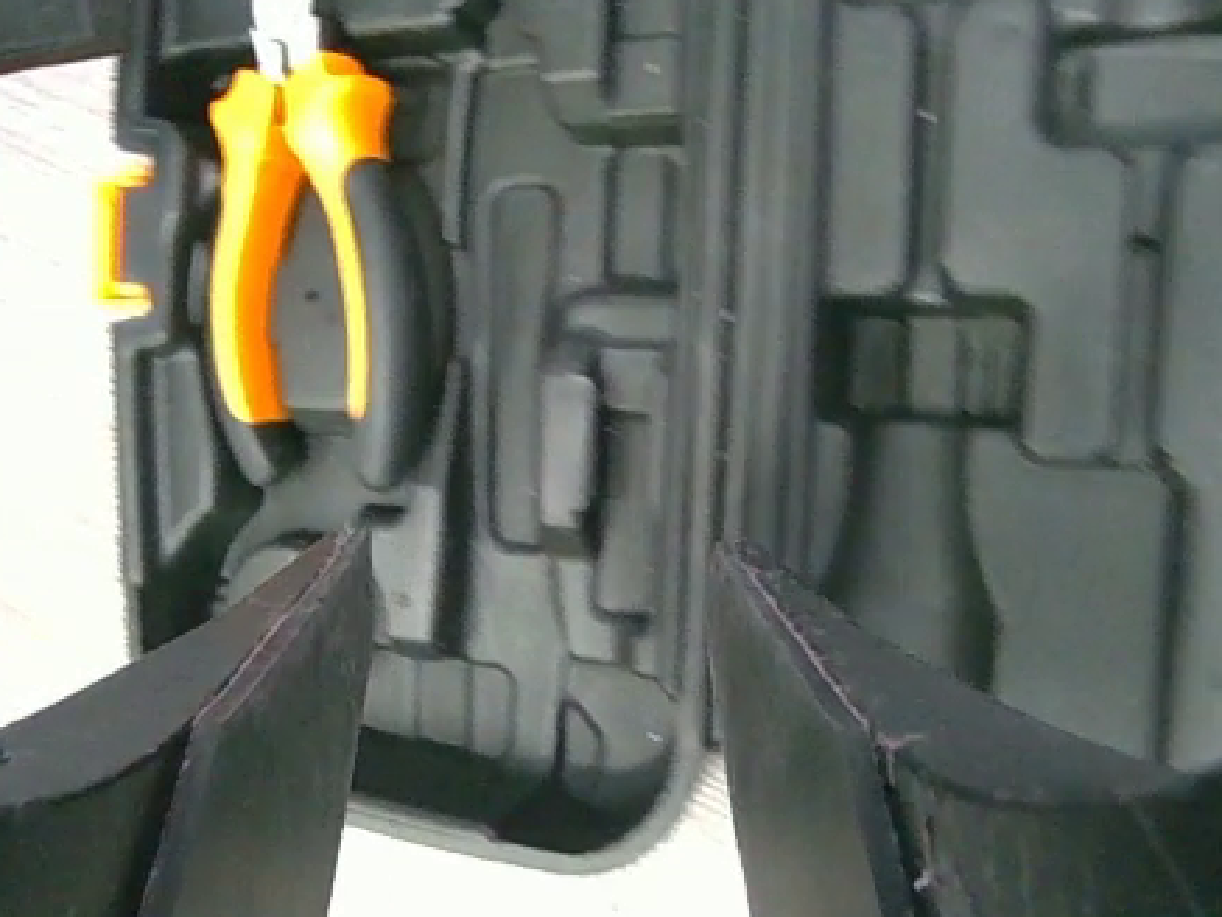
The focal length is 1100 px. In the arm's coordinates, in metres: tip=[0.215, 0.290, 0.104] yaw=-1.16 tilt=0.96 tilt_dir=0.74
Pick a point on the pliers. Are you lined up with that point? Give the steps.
Pliers: pixel (303, 116)
Spot straight below the gripper: (690, 527)
Error right in the picture ≈ -0.084 m
Error up in the picture ≈ 0.088 m
Picture right, in the arm's axes = (cos(yaw), sin(yaw)) = (cos(-1.16), sin(-1.16)) = (0.399, -0.917)
Picture up, in the arm's axes = (-sin(yaw), cos(yaw)) = (0.917, 0.399)
Move = error right * picture right + error up * picture up = -0.084 * (0.399, -0.917) + 0.088 * (0.917, 0.399) = (0.047, 0.112) m
New position = tip + move = (0.215, 0.290) + (0.047, 0.112) = (0.262, 0.402) m
Length of the move = sqrt(0.047^2 + 0.112^2) = 0.121 m
Lined up (within 0.02 m)? 0.121 >= 0.02, so no
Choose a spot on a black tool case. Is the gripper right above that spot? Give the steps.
Black tool case: pixel (932, 143)
Spot straight below the gripper: (690, 527)
Error right in the picture ≈ 0.045 m
Error up in the picture ≈ 0.069 m
Picture right, in the arm's axes = (cos(yaw), sin(yaw)) = (cos(-1.16), sin(-1.16)) = (0.399, -0.917)
Picture up, in the arm's axes = (-sin(yaw), cos(yaw)) = (0.917, 0.399)
Move = error right * picture right + error up * picture up = 0.045 * (0.399, -0.917) + 0.069 * (0.917, 0.399) = (0.081, -0.014) m
New position = tip + move = (0.215, 0.290) + (0.081, -0.014) = (0.296, 0.276) m
Length of the move = sqrt(0.081^2 + (-0.014)^2) = 0.082 m
Lined up (within 0.02 m)? 0.082 >= 0.02, so no
